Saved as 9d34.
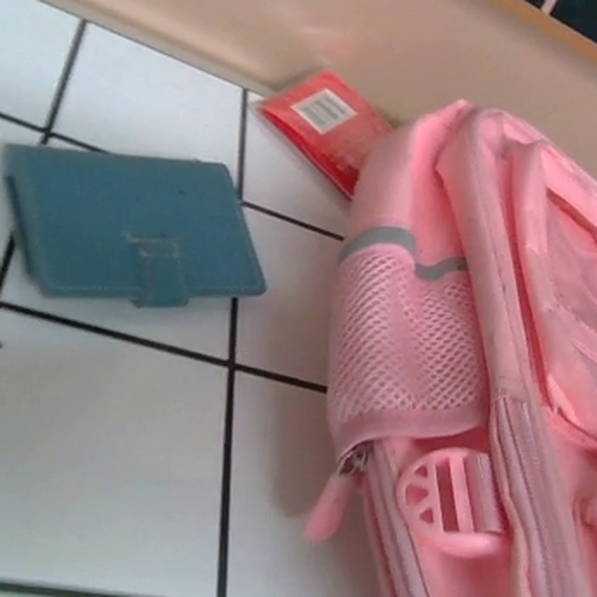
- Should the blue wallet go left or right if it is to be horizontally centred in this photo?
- right
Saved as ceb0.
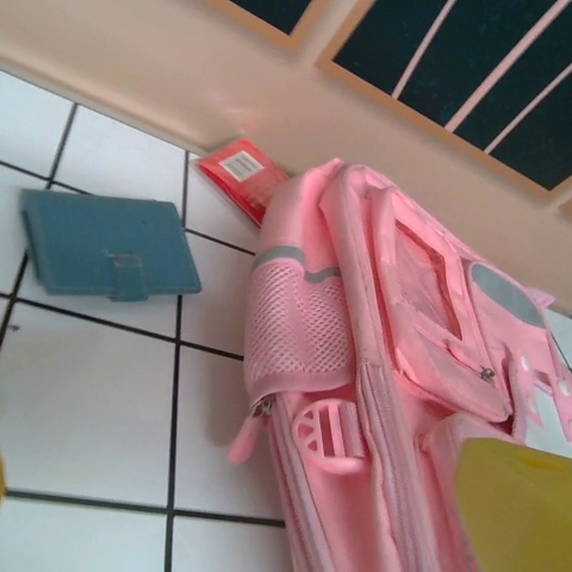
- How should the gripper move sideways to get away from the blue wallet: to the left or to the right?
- right
